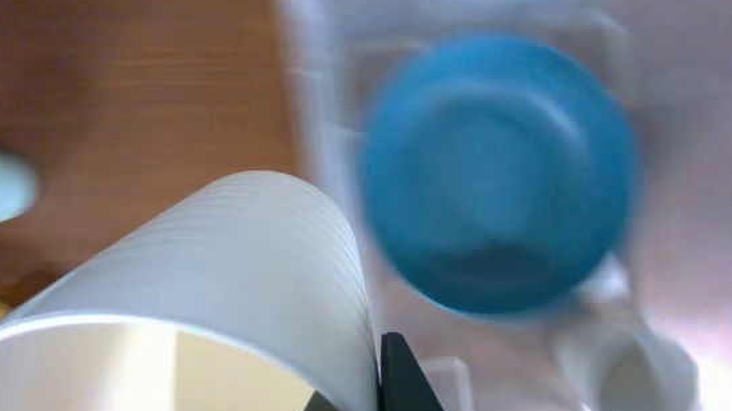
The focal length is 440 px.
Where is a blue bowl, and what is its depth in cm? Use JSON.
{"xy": [502, 154], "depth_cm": 35.7}
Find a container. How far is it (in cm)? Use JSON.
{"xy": [677, 28], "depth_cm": 37.9}
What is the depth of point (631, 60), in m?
0.379
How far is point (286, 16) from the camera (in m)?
0.383
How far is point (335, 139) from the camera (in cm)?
38.2
